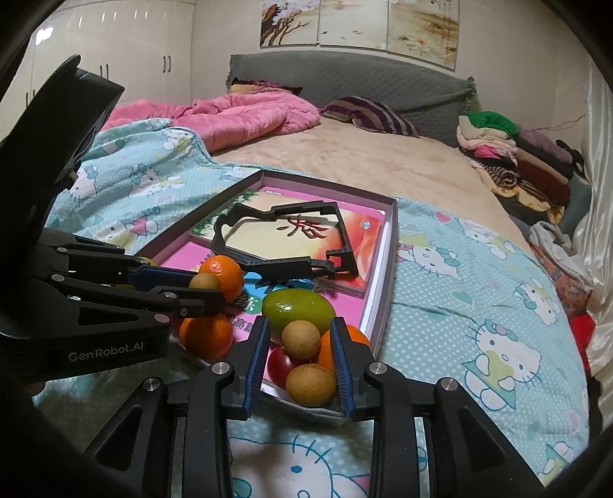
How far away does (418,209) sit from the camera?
35.2 centimetres

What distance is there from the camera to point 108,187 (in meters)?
0.300

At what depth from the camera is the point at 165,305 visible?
0.100 metres

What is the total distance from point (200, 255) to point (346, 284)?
0.508 ft

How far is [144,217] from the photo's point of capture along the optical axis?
0.882 ft

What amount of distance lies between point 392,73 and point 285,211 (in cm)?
184.5

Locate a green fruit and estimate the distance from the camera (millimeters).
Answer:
(299, 310), 151 millimeters

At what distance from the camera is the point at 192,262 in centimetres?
23.0

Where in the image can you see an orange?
[326,351]

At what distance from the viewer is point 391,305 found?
20.4cm

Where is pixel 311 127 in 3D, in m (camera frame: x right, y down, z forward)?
(0.045, -0.646, 1.004)

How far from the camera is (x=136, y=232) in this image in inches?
9.76

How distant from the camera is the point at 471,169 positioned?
2.643ft

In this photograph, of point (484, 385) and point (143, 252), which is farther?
point (143, 252)

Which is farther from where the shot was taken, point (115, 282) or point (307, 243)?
point (307, 243)

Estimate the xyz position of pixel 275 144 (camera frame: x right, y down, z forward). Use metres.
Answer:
(-0.081, -0.361, 0.659)

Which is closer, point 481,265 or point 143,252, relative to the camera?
point 143,252

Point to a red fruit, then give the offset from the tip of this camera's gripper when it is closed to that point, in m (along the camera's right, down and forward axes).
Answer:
(280, 366), offset (-0.014, 0.026, 0.003)

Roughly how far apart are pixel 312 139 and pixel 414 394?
0.845 meters

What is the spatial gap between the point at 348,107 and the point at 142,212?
1.403 m

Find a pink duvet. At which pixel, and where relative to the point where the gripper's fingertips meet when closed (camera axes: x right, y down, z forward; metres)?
(238, 119), offset (-0.202, -0.485, 0.497)
